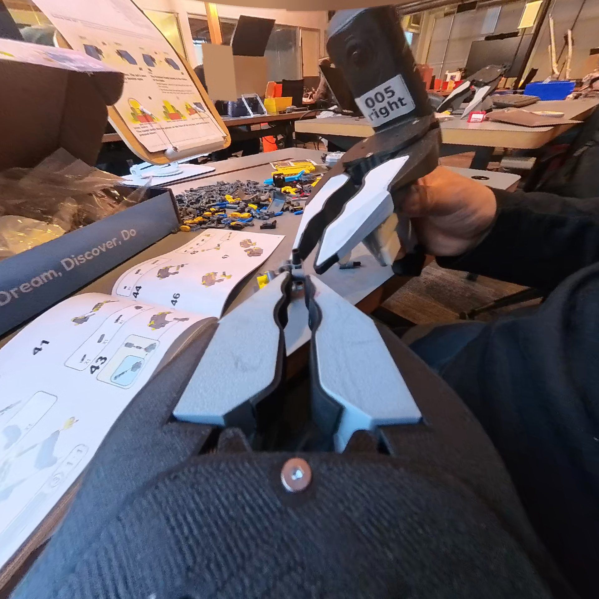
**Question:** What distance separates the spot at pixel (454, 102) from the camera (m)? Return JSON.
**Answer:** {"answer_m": 0.796}

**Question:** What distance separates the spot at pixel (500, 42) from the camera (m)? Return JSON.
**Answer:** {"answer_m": 4.360}

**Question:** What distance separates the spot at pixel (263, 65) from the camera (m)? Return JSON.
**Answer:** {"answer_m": 1.828}

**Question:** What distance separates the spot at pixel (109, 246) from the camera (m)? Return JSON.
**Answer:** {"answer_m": 0.291}

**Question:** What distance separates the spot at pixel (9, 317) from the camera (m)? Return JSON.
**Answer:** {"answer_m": 0.218}

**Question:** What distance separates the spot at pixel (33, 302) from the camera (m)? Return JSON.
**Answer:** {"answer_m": 0.233}

